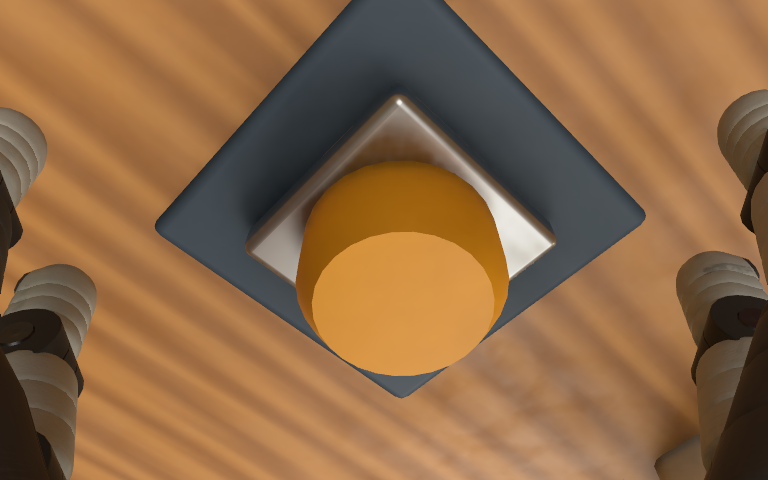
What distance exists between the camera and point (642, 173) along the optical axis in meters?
0.255

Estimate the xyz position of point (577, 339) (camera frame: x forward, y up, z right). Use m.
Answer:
(0.302, -0.047, 0.091)

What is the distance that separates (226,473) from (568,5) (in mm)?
290

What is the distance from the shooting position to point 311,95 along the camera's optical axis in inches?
9.24

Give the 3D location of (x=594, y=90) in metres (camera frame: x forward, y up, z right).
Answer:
(0.237, 0.056, 0.078)

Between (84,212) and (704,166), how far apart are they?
9.93 inches

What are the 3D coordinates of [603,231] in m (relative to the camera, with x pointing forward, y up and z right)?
(0.266, 0.004, 0.092)

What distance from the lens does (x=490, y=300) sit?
8.52 inches

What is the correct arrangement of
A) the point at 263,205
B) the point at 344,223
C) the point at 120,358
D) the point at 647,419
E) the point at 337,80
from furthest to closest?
the point at 647,419, the point at 120,358, the point at 263,205, the point at 337,80, the point at 344,223

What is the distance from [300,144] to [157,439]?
19.1 cm

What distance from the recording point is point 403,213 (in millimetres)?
205

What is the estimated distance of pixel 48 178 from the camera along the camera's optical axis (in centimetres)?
25.6

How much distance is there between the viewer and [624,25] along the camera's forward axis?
0.225 meters

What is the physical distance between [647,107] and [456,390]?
0.161 metres

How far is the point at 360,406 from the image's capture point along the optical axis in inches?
12.81

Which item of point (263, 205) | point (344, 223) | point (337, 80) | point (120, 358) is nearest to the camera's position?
point (344, 223)

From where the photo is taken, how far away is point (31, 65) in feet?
0.760

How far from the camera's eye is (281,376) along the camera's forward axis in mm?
314

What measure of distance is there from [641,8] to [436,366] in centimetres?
14.5

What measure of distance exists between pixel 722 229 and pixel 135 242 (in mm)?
249

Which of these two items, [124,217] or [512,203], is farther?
[124,217]

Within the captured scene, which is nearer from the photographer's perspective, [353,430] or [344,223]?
[344,223]

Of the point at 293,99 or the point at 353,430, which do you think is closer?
the point at 293,99
